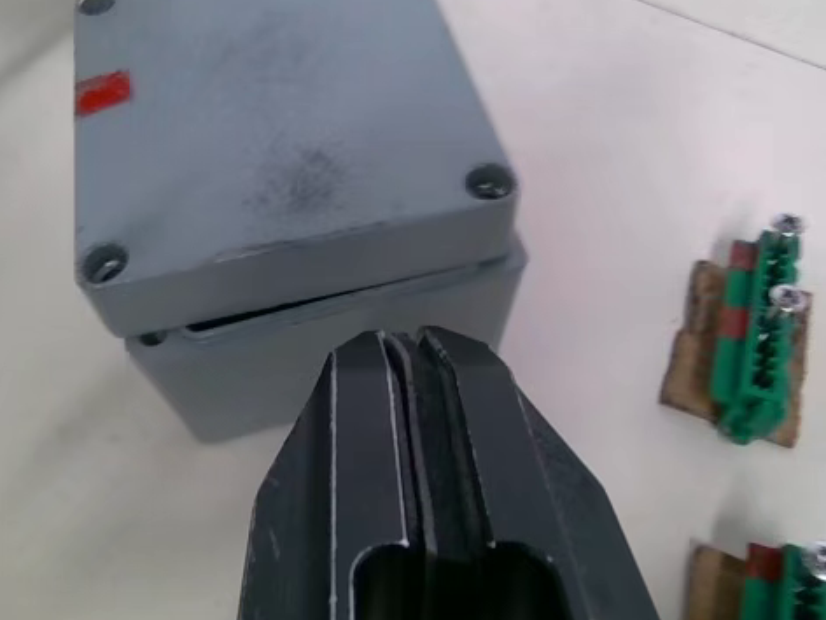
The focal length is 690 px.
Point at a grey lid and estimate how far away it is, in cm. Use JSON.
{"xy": [284, 132], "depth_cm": 11.3}
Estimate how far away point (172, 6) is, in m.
0.133
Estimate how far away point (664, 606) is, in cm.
13.0
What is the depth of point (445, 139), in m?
0.109
